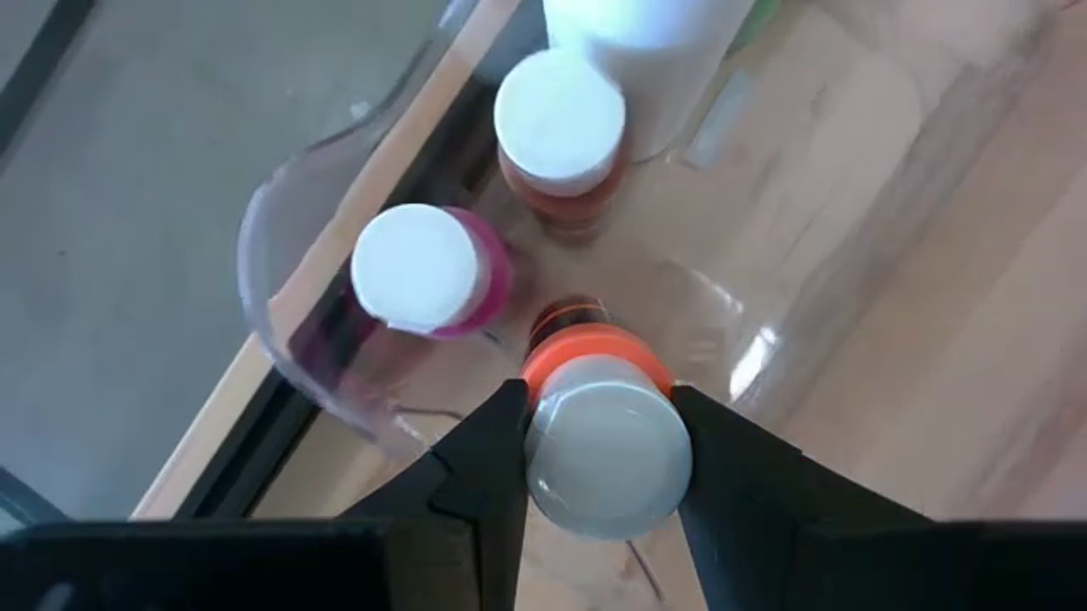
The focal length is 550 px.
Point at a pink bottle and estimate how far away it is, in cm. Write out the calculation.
Location: (425, 277)
Endpoints: (418, 335), (444, 205)
Apparent span = √((444 − 418)² + (335 − 205)²) = 133 px
Real span ≈ 2.8 cm
Distance from the camera = focal length × real span ÷ apparent span = 550 × 2.8 ÷ 133 = 11.6 cm
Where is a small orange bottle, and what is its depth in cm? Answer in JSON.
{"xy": [595, 425], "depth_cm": 8.8}
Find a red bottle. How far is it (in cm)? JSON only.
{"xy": [561, 136], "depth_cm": 11.2}
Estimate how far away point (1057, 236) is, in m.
0.20
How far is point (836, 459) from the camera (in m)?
0.21
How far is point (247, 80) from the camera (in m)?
1.08
